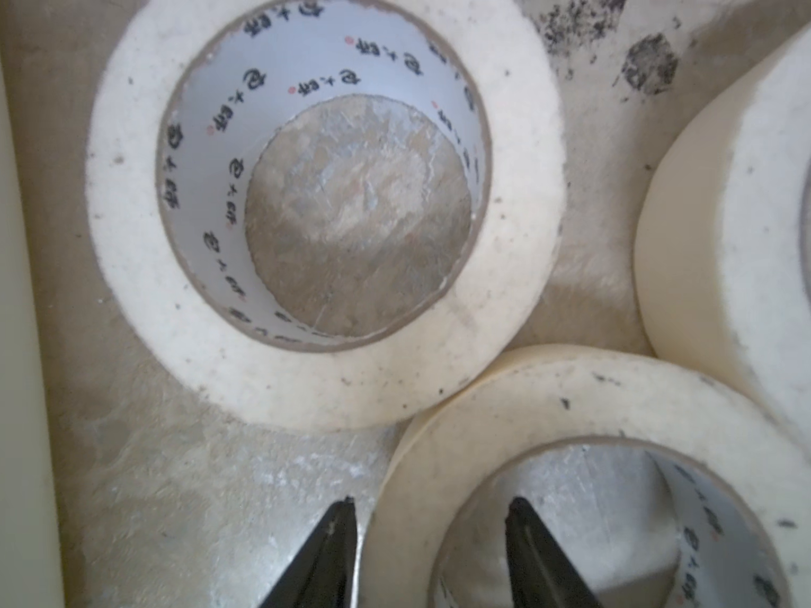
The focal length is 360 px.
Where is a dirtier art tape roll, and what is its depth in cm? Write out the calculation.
Position in the image: (215, 71)
Opposite edges: (89, 215), (561, 215)
Span in pixels = 561 − 89 = 472 px
True span ≈ 11.2 cm
Depth = focal length × true span / span in pixels = 360 × 11.2 / 472 = 8.5 cm
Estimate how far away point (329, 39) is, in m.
0.10
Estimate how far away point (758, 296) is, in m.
0.08
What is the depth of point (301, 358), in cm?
8.4
